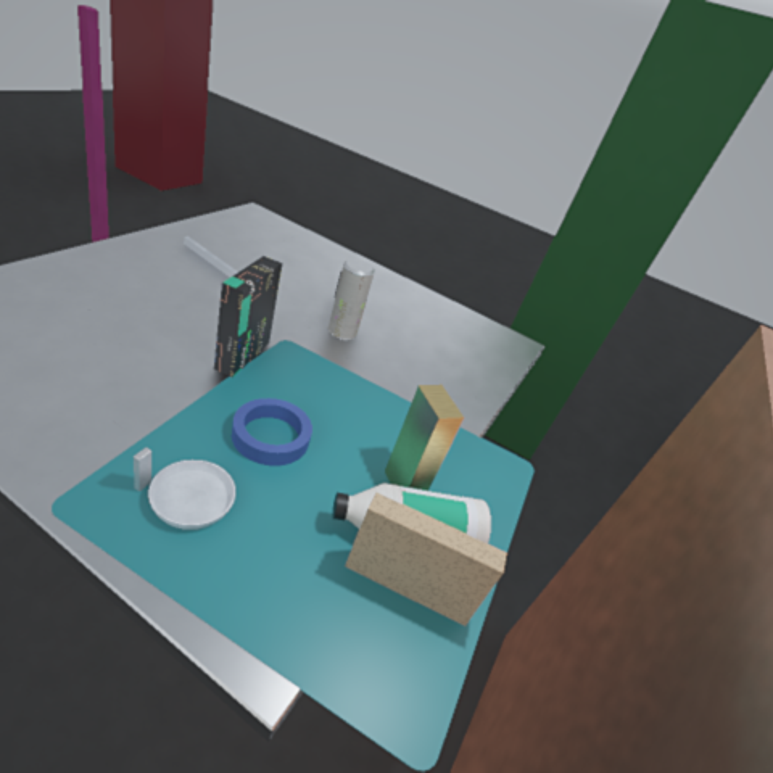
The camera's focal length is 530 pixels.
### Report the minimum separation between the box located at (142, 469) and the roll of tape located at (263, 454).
about 11.2cm

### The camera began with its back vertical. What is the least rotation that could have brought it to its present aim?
about 35 deg

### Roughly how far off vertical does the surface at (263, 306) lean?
about 0 deg

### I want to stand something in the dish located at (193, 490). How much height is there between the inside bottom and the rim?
about 1.2cm

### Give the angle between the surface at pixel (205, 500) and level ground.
about 0 deg

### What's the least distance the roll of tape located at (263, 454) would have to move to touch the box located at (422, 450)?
about 10.6cm

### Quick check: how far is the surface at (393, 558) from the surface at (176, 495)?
about 25.1cm

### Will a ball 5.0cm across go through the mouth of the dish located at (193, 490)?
yes

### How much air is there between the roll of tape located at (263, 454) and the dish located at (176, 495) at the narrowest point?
about 4.5cm

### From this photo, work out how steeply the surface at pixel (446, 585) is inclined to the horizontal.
about 90 deg

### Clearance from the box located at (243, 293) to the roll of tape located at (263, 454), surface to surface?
about 7.8cm

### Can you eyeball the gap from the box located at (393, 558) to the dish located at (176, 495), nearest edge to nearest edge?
about 14.1cm

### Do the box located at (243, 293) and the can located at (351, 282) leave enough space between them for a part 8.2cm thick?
yes

